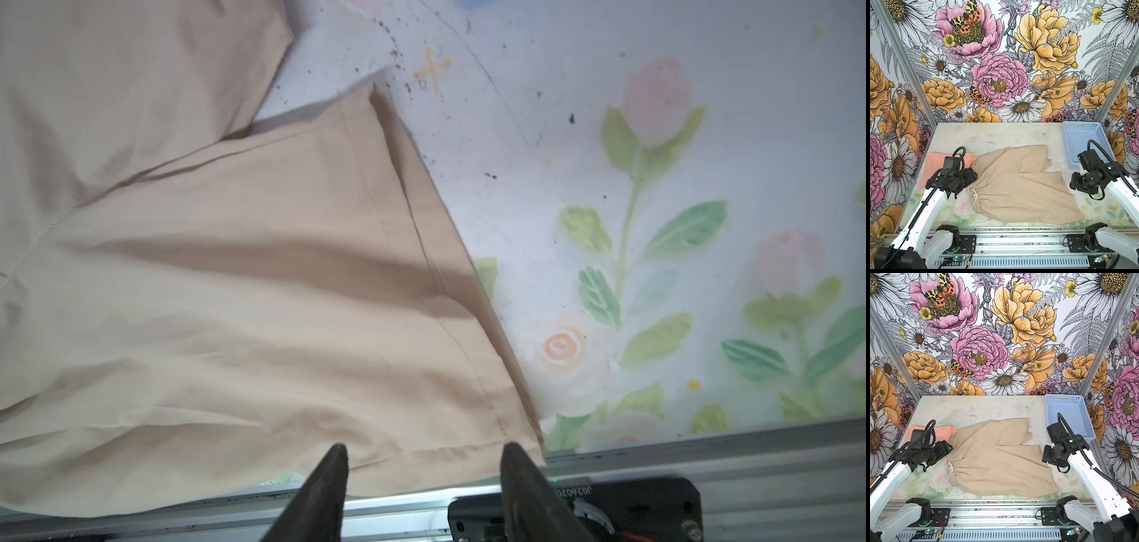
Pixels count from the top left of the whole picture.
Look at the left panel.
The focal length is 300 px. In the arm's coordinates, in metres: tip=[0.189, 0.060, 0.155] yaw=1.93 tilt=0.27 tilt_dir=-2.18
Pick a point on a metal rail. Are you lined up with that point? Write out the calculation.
Metal rail: pixel (702, 451)
Spot straight below the gripper: (451, 307)
Gap right in the picture ≈ 0.198 m
Gap up in the picture ≈ -0.103 m
Picture right, in the arm's axes = (cos(yaw), sin(yaw)) = (cos(1.93), sin(1.93)) = (-0.352, 0.936)
Picture up, in the arm's axes = (-sin(yaw), cos(yaw)) = (-0.936, -0.352)
Move = gap right · picture right + gap up · picture up = 0.198 · (-0.352, 0.936) + (-0.103) · (-0.936, -0.352) = (0.027, 0.222) m
New position = tip + move = (0.189, 0.060) + (0.027, 0.222) = (0.216, 0.282) m
Distance to move = √(0.027² + 0.222²) = 0.224 m
Lined up (within 0.02 m)? 0.224 ≥ 0.02, so no
